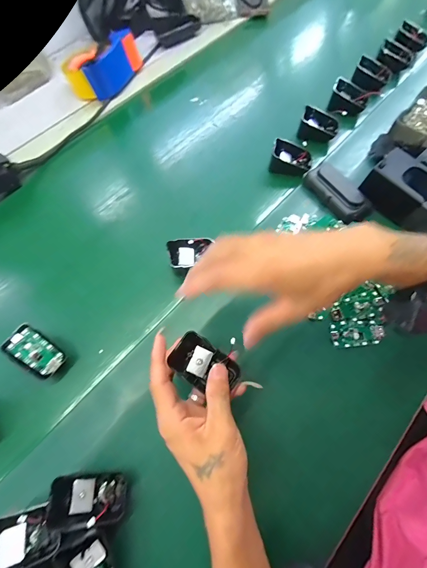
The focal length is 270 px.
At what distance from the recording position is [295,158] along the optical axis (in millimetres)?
461

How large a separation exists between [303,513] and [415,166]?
0.448m

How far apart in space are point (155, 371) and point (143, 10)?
894 mm

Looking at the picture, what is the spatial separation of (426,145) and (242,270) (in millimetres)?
422

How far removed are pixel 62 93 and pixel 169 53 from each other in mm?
264

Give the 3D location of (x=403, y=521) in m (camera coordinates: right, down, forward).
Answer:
(0.222, 0.278, 0.321)

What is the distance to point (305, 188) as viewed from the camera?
440mm

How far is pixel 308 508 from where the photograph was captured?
0.275m

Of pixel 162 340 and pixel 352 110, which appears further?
pixel 352 110

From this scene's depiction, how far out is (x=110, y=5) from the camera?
2.180ft

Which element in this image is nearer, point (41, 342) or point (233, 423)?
point (233, 423)

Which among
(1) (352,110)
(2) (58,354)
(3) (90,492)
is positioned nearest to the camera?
(3) (90,492)

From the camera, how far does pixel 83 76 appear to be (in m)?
0.522

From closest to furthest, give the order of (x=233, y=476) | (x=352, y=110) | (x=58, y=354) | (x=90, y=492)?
(x=233, y=476) → (x=90, y=492) → (x=58, y=354) → (x=352, y=110)

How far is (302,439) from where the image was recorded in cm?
31.4

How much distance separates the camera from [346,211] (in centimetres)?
40.7

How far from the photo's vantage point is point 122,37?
1.779 ft

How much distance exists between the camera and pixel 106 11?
66.7 cm

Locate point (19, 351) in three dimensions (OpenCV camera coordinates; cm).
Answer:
(-23.6, 8.2, 33.5)

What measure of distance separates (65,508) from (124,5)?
3.267 ft

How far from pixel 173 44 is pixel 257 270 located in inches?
27.60

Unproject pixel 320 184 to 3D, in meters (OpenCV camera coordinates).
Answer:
(0.164, -0.152, 0.420)

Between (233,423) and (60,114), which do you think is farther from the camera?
(60,114)
